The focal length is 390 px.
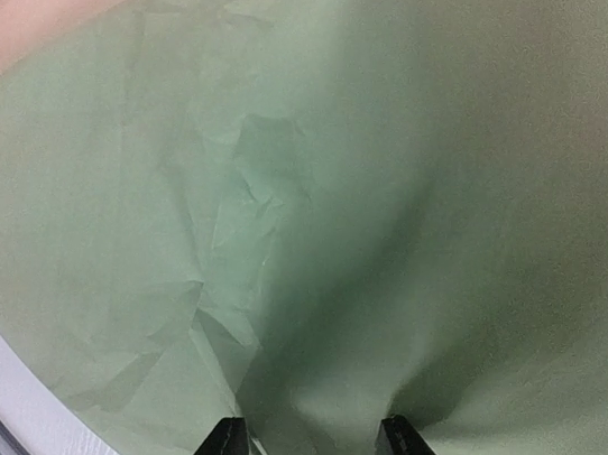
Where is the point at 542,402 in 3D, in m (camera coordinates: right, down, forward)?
(0.065, 0.047, 0.083)

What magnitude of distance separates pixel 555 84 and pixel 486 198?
36 mm

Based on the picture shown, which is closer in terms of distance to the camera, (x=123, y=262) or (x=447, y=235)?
(x=447, y=235)

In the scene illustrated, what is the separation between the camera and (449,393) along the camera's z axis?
9.0 cm

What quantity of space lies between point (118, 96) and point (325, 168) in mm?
75

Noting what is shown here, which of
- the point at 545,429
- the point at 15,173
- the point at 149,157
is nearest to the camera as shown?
the point at 545,429

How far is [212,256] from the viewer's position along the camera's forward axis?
4.15 inches

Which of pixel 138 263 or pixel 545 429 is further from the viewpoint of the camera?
pixel 138 263

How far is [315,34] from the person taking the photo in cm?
9.4

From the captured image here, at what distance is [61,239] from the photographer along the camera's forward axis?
0.411ft

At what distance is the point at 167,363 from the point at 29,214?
8.6 cm

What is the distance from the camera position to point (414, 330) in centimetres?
9.2

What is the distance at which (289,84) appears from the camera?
0.098m

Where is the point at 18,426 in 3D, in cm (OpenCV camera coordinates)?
(-16.2, 11.0, 15.7)

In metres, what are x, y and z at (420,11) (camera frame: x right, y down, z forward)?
(0.030, -0.056, 0.087)

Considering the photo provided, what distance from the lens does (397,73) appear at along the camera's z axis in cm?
9.0

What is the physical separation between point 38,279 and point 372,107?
141mm

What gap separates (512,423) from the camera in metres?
0.086

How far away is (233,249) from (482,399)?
0.079m

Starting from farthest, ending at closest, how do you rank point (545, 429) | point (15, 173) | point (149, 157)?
1. point (15, 173)
2. point (149, 157)
3. point (545, 429)

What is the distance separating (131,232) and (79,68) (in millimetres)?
67

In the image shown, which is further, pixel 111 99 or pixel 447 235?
pixel 111 99

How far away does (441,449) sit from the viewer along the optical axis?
0.300 ft
